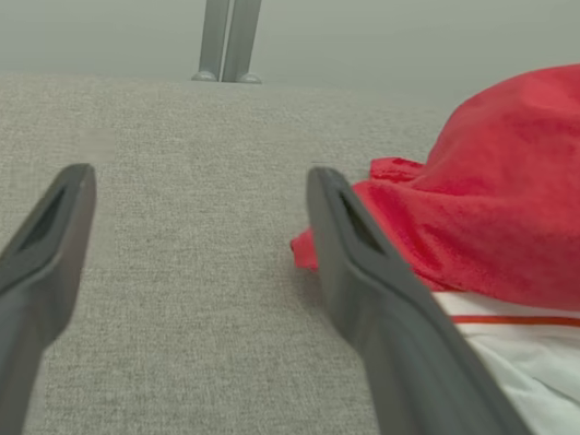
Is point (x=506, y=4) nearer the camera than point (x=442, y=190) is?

no

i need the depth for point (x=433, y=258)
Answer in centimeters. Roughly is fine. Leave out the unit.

24

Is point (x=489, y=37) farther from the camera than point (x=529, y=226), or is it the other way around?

point (x=489, y=37)

